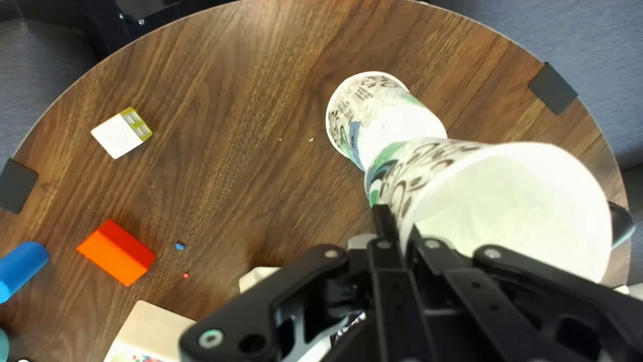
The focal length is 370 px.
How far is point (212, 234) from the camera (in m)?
0.388
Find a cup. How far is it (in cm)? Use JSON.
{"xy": [369, 116], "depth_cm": 26.9}
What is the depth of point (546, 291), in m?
0.105
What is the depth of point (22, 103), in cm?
91.3
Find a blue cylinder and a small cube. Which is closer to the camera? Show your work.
Blue cylinder: pixel (23, 262), depth ≈ 34.6 cm
Small cube: pixel (123, 131), depth ≈ 31.1 cm
Compare the depths: 31.1 < 34.6
Closer: small cube
